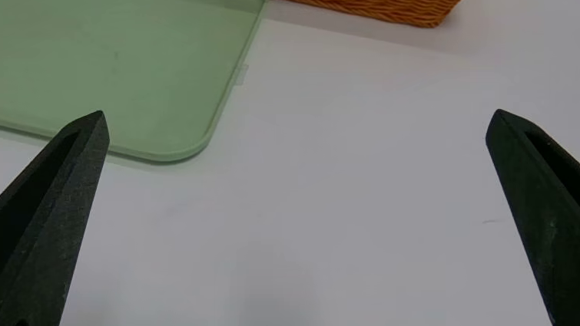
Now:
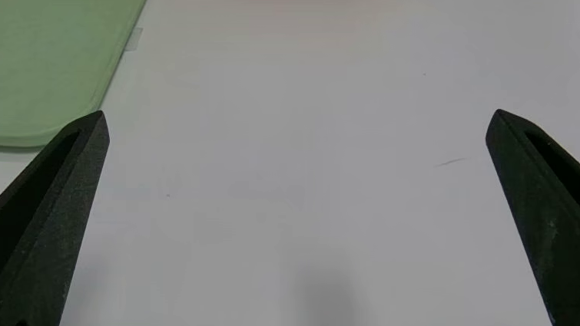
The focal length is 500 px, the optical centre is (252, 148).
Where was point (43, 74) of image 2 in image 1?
[169, 99]
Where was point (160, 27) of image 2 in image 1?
[263, 65]
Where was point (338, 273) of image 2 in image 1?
[384, 298]
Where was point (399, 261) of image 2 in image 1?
[433, 297]
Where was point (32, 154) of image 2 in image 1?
[161, 167]
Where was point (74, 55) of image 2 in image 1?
[194, 84]
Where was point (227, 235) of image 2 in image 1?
[302, 255]
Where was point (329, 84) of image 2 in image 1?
[398, 137]
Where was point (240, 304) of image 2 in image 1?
[307, 309]
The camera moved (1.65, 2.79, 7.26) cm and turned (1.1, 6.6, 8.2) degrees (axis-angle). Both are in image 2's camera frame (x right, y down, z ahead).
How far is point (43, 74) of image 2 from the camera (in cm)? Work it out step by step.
Same point in image 1: (169, 99)
Lens distortion: small
Corrected for the turn = (169, 99) rotated by (-1.1, -6.6, -8.2) degrees = (103, 124)
Parallax in x = 103 − 43 = 60 px
Pixels from centre = 103 − 252 = -149 px
Depth = (focal length × move right − pixels from centre × move ahead) / parallax = (500 × 1.65 − (-149) × 7.26) / 60 = (825 − (-1081.74)) / 60 = 1906.74 / 60 = 31.8 cm
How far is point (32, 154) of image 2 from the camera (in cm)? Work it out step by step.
Same point in image 1: (161, 167)
Lens distortion: small
Corrected for the turn = (161, 167) rotated by (-1.1, -6.6, -8.2) degrees = (104, 195)
Parallax in x = 104 − 32 = 72 px
Pixels from centre = 104 − 252 = -148 px
Depth = (focal length × move right − pixels from centre × move ahead) / parallax = (500 × 1.65 − (-148) × 7.26) / 72 = (825 − (-1074.48)) / 72 = 1899.48 / 72 = 26.4 cm
